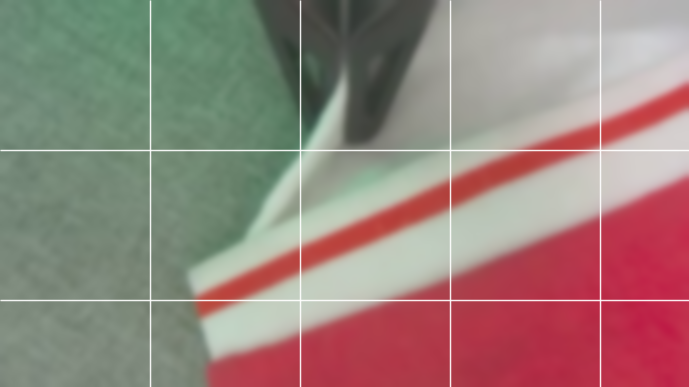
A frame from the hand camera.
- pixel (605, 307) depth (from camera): 0.088 m
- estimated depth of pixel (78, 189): 0.099 m
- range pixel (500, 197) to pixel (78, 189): 0.073 m
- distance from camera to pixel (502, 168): 0.089 m
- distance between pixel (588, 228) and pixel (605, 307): 0.013 m
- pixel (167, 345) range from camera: 0.095 m
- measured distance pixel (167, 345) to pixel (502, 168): 0.064 m
